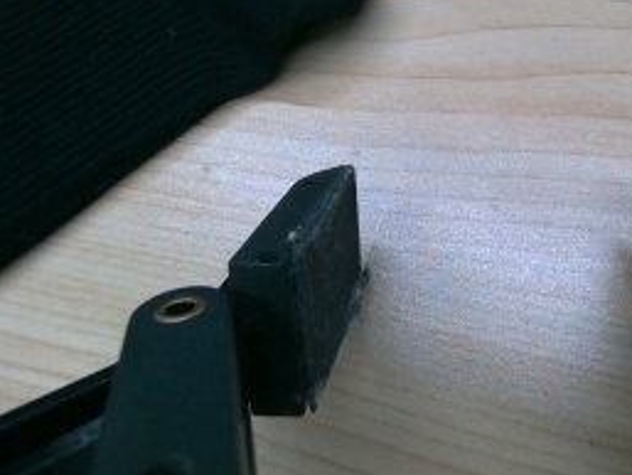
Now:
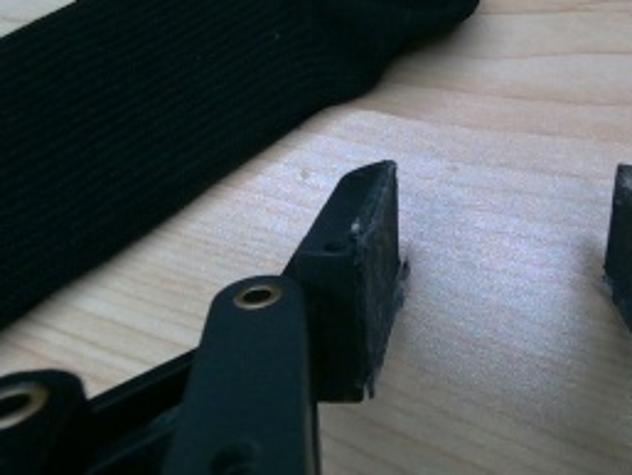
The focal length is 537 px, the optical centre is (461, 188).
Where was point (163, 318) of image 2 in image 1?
[60, 326]
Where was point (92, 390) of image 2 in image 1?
out of view
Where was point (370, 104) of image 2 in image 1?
[271, 95]
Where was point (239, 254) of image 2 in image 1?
[139, 255]
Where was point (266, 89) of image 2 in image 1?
[163, 87]
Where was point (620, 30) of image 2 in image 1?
[524, 4]
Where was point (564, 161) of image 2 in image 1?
[466, 137]
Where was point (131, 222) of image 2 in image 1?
[23, 232]
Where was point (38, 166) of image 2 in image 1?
out of view
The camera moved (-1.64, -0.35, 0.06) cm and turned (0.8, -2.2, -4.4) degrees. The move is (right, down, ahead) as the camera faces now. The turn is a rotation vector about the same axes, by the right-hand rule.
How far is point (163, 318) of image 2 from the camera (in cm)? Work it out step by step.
In image 1: (60, 326)
Lens distortion: small
Corrected for the turn = (60, 326) rotated by (-0.8, 2.2, 4.4) degrees = (81, 300)
Disparity in x = 81 - 163 = -82 px
Pixels from centre = 81 - 461 = -380 px
Depth = (focal length * move right - pixels from centre * move ahead) / disparity = (537 * (-1.64) - (-380) * 0.06) / (-82) = (-880.68 - (-22.8)) / (-82) = -857.88 / (-82) = 10.5 cm
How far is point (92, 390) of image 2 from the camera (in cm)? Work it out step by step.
In image 1: out of view, so can't triangulate
Estimated depth ~ 9.6 cm
